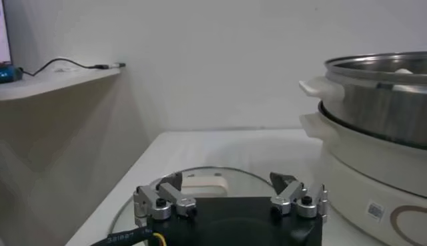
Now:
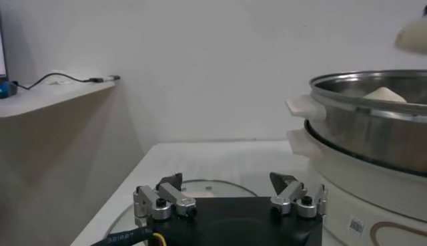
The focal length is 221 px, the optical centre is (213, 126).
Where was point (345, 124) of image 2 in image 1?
[366, 103]
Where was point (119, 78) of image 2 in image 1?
[124, 65]
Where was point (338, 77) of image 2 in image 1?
[355, 59]
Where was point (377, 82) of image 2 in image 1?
[396, 65]
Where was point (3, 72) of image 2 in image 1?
[8, 59]
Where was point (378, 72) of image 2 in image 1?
[397, 54]
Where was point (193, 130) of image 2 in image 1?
[200, 118]
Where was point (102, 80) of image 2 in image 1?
[107, 67]
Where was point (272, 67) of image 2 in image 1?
[282, 53]
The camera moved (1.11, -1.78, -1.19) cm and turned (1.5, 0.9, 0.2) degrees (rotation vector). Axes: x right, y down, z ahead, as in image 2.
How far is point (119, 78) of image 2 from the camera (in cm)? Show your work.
Same point in image 1: (124, 65)
Lens distortion: small
With the camera's turn undone = (124, 65) rotated by (-1.5, -0.9, -0.2) degrees = (120, 71)
Shift in y = 71 - 78 = -7 px, too small to triangulate
Depth by eye ≈ 67.8 cm
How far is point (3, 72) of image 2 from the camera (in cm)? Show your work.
Same point in image 1: (8, 59)
Lens distortion: small
With the camera's turn undone = (8, 59) rotated by (-1.5, -0.9, -0.2) degrees = (3, 65)
Shift in y = 65 - 72 = -7 px, too small to triangulate
Depth by eye ≈ 64.4 cm
